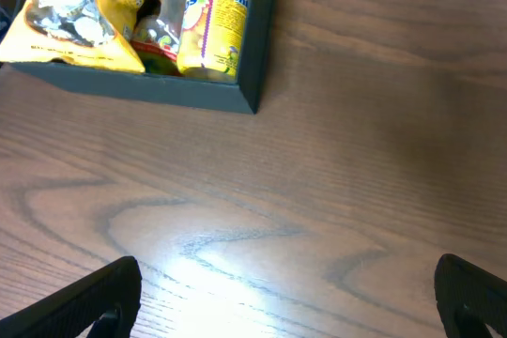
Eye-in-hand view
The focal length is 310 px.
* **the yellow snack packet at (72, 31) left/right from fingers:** left by 0.169 m
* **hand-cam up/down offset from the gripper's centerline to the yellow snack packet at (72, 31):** up by 0.070 m
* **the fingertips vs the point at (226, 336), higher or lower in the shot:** higher
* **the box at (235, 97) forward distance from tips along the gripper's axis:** 0.183 m
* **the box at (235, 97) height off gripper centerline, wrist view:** up by 0.019 m
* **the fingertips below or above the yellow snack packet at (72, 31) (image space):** below
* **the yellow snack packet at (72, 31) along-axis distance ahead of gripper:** 0.191 m
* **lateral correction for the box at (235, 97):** left
